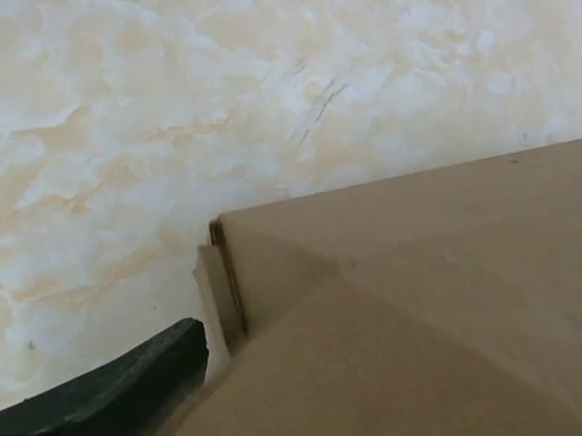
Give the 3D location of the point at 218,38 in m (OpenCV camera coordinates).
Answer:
(-0.030, -0.073, 0.234)

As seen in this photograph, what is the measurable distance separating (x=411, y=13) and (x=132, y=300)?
178 millimetres

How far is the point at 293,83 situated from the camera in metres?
0.235

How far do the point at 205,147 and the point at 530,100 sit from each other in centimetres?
15.6

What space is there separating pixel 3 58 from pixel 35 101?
0.020m

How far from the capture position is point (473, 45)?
0.260 m

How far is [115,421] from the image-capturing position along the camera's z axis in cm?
9.1

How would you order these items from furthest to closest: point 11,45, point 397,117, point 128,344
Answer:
point 397,117
point 11,45
point 128,344

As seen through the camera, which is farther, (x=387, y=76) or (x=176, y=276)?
(x=387, y=76)

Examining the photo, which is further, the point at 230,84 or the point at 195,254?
the point at 230,84

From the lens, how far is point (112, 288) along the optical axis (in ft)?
0.652

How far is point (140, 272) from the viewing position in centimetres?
20.2

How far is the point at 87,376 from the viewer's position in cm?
10.3

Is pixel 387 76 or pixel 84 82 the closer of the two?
pixel 84 82

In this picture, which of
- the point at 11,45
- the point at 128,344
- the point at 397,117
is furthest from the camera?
the point at 397,117

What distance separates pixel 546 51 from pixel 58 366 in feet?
0.846

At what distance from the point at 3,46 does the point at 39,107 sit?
2.7 centimetres

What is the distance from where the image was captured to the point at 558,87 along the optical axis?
10.40 inches

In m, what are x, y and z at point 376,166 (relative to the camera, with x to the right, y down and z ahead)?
(0.036, -0.022, 0.233)

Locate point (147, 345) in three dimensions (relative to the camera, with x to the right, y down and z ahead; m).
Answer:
(-0.032, 0.028, 0.122)

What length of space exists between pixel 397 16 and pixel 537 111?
0.080 metres

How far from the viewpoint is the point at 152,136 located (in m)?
0.217

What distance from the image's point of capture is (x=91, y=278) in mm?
198
